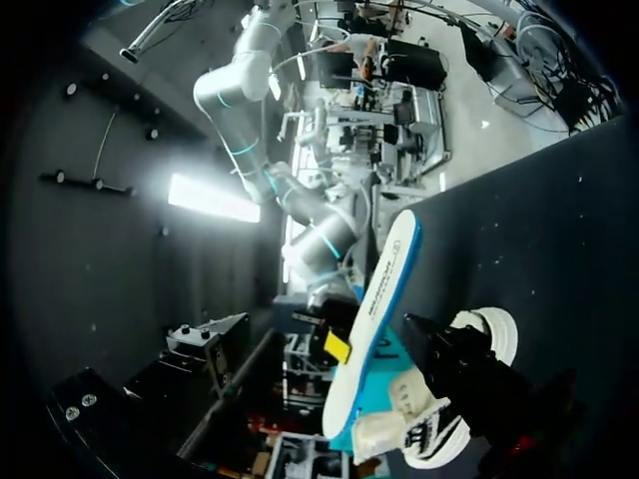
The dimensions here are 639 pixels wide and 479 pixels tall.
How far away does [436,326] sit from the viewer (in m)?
0.078

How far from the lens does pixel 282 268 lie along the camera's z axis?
18.591 ft

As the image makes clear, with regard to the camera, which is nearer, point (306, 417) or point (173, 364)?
point (173, 364)

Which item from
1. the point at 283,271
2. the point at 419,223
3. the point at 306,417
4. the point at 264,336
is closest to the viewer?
the point at 419,223

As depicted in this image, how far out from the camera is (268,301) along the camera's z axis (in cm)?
560.2

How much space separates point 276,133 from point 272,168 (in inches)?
195.26

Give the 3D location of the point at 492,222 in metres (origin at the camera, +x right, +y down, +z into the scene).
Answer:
(0.195, -0.028, 0.191)

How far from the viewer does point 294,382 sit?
3.774m

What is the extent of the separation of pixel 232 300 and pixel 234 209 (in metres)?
2.471

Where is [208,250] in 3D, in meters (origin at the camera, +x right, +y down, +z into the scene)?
(-2.103, 0.089, 3.328)

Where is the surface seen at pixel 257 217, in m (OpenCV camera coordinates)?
(-1.208, -0.502, 3.507)

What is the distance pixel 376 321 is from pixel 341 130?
152.61 inches

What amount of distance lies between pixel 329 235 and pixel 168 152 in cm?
289.8

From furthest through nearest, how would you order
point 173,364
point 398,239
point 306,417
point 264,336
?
point 264,336, point 306,417, point 398,239, point 173,364

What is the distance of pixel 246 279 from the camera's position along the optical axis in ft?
15.832

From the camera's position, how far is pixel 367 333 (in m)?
0.167

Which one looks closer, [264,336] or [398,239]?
[398,239]

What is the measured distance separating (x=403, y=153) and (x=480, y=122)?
6.158 feet

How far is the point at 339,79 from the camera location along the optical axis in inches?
65.78

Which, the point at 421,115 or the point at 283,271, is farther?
the point at 283,271

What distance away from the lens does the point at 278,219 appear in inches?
219.25

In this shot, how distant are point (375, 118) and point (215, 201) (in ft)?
6.437

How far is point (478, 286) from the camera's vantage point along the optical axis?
21.0 cm
